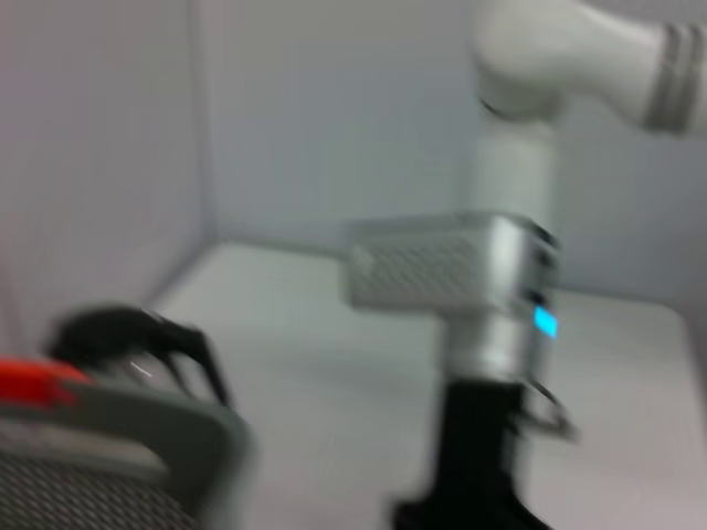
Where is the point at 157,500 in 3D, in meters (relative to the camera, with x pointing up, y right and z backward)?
(-0.139, -0.113, -0.406)

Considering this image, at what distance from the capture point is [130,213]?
2.317ft

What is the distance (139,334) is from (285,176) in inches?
14.63

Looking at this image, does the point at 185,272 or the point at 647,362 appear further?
the point at 185,272

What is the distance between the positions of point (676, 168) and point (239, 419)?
589 mm

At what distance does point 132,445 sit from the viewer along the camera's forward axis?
0.387 m

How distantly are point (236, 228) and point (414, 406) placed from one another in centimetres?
39.7

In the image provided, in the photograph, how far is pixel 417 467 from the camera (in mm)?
574

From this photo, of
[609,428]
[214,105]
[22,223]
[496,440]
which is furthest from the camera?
[214,105]

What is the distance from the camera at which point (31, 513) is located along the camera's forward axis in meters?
0.429

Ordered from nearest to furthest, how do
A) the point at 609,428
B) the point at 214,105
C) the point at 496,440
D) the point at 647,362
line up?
the point at 496,440 < the point at 609,428 < the point at 647,362 < the point at 214,105

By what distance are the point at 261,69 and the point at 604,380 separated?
0.515 m

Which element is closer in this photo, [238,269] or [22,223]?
[22,223]

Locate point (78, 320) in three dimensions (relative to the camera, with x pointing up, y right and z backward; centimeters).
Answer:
(-4.2, -21.9, -55.5)

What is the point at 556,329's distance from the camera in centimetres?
75.2

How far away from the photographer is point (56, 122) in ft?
1.879

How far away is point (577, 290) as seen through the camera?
0.827 metres

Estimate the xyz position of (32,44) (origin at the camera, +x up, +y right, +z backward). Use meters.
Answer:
(0.177, -0.245, -0.533)

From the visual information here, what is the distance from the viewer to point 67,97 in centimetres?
58.3

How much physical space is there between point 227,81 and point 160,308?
0.285m

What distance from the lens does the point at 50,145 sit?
56.8cm

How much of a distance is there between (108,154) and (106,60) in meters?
0.087

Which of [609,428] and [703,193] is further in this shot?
[703,193]
